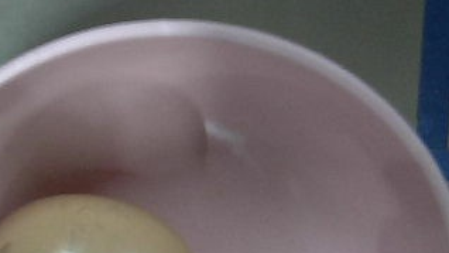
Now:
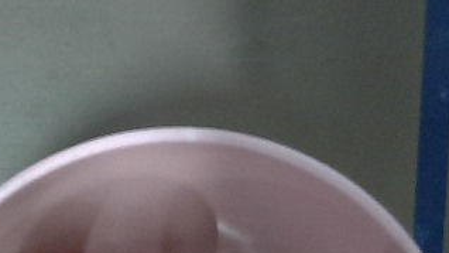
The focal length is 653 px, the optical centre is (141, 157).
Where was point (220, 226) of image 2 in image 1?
[209, 127]
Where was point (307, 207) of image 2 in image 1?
[299, 102]
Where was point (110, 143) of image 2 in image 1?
[75, 43]
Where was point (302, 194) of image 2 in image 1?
[294, 88]
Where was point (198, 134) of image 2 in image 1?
[178, 27]
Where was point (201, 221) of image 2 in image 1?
[187, 122]
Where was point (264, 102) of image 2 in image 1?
out of view
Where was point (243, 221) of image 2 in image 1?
[233, 120]
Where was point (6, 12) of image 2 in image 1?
out of view
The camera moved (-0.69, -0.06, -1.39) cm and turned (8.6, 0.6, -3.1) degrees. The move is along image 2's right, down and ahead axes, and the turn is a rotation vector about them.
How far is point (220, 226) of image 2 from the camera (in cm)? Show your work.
In image 1: (209, 127)
Lens distortion: small
With the camera's turn undone = (209, 127) rotated by (-8.6, -0.6, 3.1) degrees = (201, 229)
Parallax in x = 201 - 220 = -19 px
Pixels from centre = 201 - 141 = 60 px
Depth = (focal length * move right - pixels from centre * move ahead) / parallax = (653 * (-0.69) - 60 * (-1.39)) / (-19) = (-450.57 - (-83.4)) / (-19) = -367.17 / (-19) = 19.3 cm
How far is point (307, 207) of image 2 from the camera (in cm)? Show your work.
In image 1: (299, 102)
Lens distortion: small
With the camera's turn undone = (299, 102) rotated by (-8.6, -0.6, 3.1) degrees = (292, 209)
Parallax in x = 292 - 307 = -15 px
Pixels from centre = 292 - 141 = 151 px
Depth = (focal length * move right - pixels from centre * move ahead) / parallax = (653 * (-0.69) - 151 * (-1.39)) / (-15) = (-450.57 - (-209.89)) / (-15) = -240.68 / (-15) = 16.0 cm
